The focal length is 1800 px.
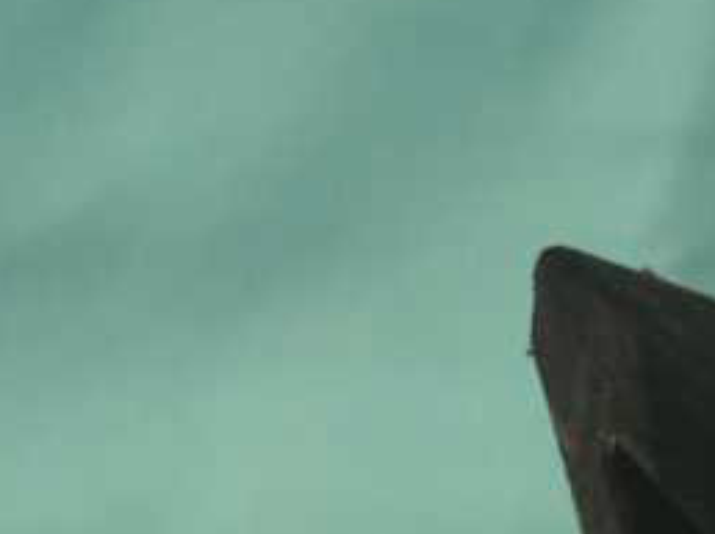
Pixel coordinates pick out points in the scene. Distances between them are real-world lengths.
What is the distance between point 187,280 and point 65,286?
28 millimetres

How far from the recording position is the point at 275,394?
1.394 feet

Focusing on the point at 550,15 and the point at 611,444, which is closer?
the point at 611,444

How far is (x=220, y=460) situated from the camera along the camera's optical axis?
432 millimetres

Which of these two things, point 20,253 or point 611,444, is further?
point 20,253

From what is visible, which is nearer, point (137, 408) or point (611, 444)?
point (611, 444)

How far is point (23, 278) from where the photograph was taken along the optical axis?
41.0cm

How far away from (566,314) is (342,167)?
0.25 m

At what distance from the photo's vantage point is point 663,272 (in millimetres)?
413

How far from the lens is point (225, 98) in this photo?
0.39 m

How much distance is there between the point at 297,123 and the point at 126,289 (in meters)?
0.06

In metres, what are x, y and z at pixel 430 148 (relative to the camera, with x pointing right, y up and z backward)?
(0.016, 0.026, -0.399)

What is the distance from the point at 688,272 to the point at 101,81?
139mm

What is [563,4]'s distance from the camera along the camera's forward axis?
1.262 feet

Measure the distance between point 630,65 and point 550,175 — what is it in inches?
1.19

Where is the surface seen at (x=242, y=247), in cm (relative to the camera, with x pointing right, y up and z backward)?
(-2.6, 0.4, -40.8)

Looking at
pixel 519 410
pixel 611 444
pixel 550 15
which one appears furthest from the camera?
pixel 519 410

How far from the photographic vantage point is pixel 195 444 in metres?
0.43

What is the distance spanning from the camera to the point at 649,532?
13.5 cm

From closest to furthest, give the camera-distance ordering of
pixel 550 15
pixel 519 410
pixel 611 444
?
pixel 611 444
pixel 550 15
pixel 519 410

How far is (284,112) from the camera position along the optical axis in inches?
15.51

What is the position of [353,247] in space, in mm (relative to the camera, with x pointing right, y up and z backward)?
(-1, 4, -409)

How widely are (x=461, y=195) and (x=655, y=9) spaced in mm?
58
